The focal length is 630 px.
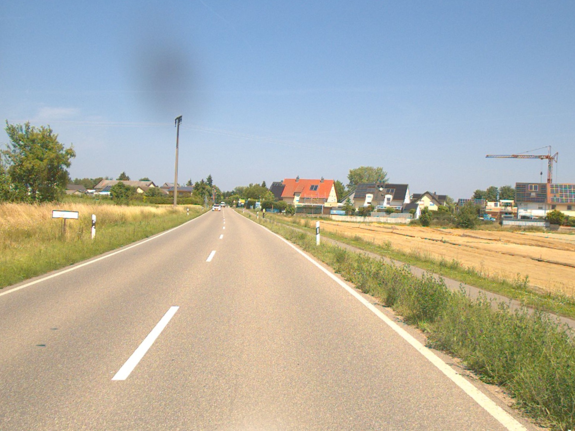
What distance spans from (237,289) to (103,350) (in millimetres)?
5144

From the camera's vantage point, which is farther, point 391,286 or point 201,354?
point 391,286

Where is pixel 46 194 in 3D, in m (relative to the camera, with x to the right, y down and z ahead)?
(-15.36, -1.30, 39.85)

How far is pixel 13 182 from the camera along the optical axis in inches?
1621

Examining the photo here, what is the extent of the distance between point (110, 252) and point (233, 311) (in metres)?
11.8

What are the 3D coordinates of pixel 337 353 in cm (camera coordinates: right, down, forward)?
(52, 139, 666)

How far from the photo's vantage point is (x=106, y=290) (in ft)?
37.0

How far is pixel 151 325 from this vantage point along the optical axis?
8.03 m

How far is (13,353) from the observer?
649cm

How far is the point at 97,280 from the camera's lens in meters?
12.6

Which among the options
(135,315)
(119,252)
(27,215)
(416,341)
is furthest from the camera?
(27,215)

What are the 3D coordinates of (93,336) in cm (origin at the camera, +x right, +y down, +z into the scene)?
(-224, 133, 726)

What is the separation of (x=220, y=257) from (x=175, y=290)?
24.3 feet

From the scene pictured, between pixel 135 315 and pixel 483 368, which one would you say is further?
pixel 135 315

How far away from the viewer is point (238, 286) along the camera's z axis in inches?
477

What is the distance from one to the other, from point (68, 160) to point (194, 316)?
3322 centimetres

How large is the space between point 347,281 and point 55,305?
20.1 feet

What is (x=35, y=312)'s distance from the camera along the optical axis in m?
8.92

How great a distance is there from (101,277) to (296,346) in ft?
24.0

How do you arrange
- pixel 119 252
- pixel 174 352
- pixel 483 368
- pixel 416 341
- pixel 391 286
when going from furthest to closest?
1. pixel 119 252
2. pixel 391 286
3. pixel 416 341
4. pixel 174 352
5. pixel 483 368

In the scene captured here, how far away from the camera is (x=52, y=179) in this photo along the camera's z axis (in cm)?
4000

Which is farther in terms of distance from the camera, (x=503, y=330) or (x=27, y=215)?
(x=27, y=215)

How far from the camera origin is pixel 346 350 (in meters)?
6.79
